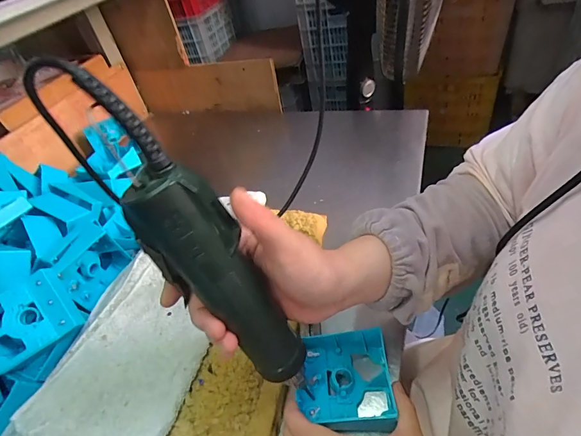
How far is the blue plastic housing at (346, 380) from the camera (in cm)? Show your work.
Edge pixels: (346, 331), (346, 432)
Actual span across the line of sight ≈ 9.8 cm
Span in pixels = 432 - 331 = 101 px
Focal length ≈ 360 px
Distance = focal length * actual span / span in pixels = 360 * 9.8 / 101 = 34.9 cm
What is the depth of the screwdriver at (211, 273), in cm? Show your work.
Edge pixels: (139, 172), (298, 372)
Actual span across the line of sight ≈ 17.4 cm
Span in pixels = sqrt((298 - 139)^2 + (372 - 172)^2) = 256 px
Distance = focal length * actual span / span in pixels = 360 * 17.4 / 256 = 24.5 cm
